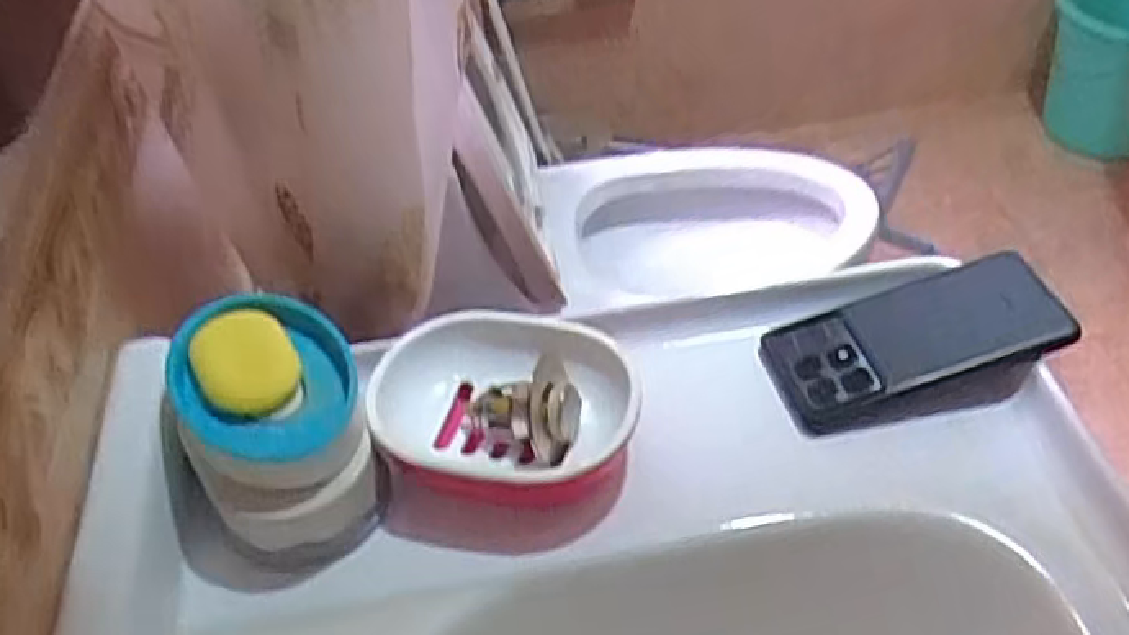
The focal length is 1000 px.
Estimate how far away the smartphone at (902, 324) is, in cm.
57.1
